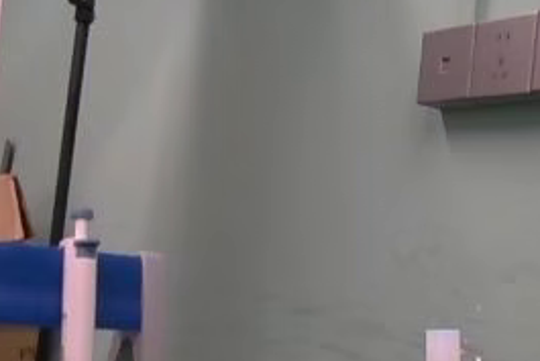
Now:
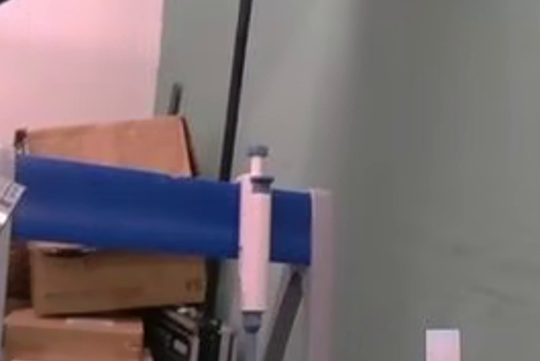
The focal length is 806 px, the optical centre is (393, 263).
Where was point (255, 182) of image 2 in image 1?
[79, 246]
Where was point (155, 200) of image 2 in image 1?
out of view
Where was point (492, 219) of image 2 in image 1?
[333, 278]
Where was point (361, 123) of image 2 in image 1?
[202, 183]
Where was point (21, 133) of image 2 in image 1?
out of view
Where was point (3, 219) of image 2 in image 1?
out of view
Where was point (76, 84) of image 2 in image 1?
out of view
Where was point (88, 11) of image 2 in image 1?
out of view
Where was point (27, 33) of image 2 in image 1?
out of view
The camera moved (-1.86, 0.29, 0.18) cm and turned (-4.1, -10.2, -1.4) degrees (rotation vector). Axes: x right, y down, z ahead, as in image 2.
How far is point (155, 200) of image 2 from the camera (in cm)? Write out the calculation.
Same point in image 1: out of view, so can't triangulate
Depth by eye ≈ 67.0 cm
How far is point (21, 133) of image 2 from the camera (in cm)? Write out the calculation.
Same point in image 1: out of view, so can't triangulate
Depth by eye ≈ 176.2 cm
